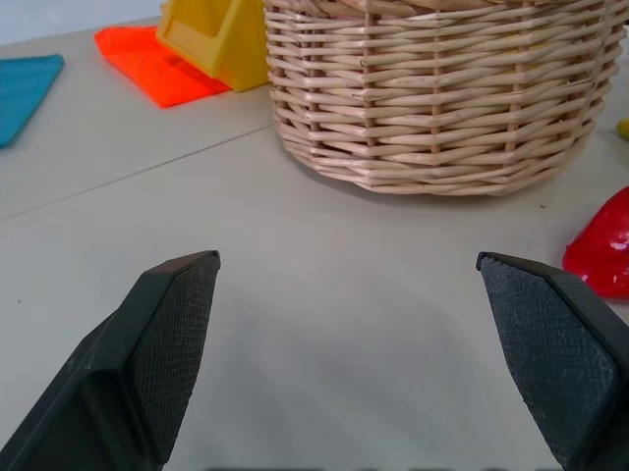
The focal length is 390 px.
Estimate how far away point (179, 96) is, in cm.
33.9
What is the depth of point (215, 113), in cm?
31.9
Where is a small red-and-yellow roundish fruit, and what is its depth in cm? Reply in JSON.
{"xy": [605, 245], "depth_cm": 15.8}
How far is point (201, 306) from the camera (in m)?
0.09
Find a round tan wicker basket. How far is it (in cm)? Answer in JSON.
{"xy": [436, 92], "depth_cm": 17.5}
